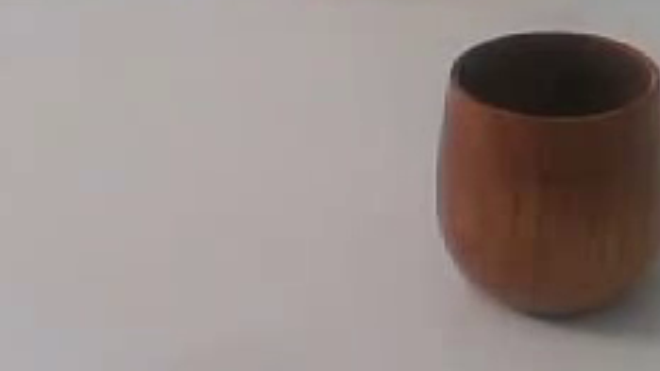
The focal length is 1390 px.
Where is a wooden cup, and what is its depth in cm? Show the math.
Position in the image: (550, 168)
Opposite edges: (553, 32), (553, 315)
Size in the image = 315 - 32 = 283 px
Real size ≈ 9.2 cm
Distance from the camera = focal length * real size / size in the image = 1390 * 9.2 / 283 = 45.2 cm
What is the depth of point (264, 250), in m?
0.49
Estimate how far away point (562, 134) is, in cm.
40.9
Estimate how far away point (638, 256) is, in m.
0.43
